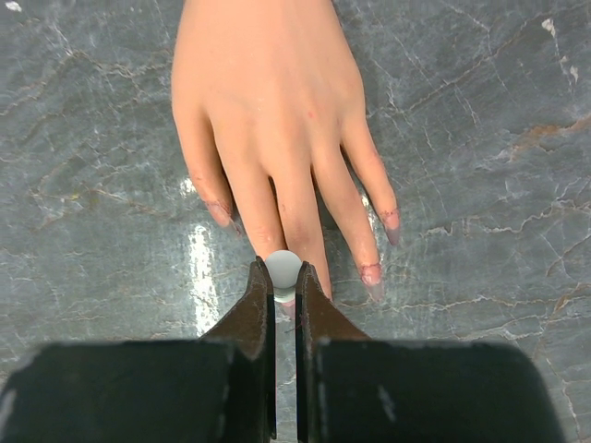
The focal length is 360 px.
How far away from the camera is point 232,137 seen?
0.154 metres

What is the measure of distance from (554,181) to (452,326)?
9.0 cm

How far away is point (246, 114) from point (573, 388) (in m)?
0.222

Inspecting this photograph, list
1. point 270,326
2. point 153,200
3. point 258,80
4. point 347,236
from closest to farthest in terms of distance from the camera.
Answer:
1. point 270,326
2. point 258,80
3. point 347,236
4. point 153,200

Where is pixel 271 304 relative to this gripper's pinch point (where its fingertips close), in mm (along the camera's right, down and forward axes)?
(-5, 2, -47)

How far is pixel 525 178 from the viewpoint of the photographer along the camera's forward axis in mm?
180

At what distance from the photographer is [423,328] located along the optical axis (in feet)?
0.641

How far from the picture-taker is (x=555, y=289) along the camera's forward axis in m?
0.187

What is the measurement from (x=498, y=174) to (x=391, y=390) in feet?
0.591

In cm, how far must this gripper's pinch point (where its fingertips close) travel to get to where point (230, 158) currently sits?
5.6

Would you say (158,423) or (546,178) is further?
(546,178)

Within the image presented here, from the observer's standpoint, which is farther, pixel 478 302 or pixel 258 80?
pixel 478 302

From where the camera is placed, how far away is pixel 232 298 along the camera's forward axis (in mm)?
202

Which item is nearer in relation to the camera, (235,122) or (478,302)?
(235,122)

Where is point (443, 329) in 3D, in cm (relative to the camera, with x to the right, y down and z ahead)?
(8.1, 5.8, 19.5)

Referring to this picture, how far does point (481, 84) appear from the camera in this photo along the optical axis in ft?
0.574

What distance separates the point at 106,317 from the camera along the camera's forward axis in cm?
20.9

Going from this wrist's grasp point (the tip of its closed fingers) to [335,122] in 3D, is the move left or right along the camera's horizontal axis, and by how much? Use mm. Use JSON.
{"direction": "right", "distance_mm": 20}

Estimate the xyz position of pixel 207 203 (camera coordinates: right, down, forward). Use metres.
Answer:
(-0.043, -0.009, 0.181)

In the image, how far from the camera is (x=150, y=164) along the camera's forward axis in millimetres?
194

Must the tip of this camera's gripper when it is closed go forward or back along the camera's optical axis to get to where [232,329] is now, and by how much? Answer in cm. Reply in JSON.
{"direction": "back", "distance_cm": 6.5}

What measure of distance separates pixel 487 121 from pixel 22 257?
265 mm

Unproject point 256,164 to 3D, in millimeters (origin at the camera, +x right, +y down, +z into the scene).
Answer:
(-16, -25, 157)

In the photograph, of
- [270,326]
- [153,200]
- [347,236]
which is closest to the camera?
[270,326]

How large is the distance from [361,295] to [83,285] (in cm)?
15.9

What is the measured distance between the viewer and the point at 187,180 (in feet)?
0.635

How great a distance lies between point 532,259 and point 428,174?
2.76 inches
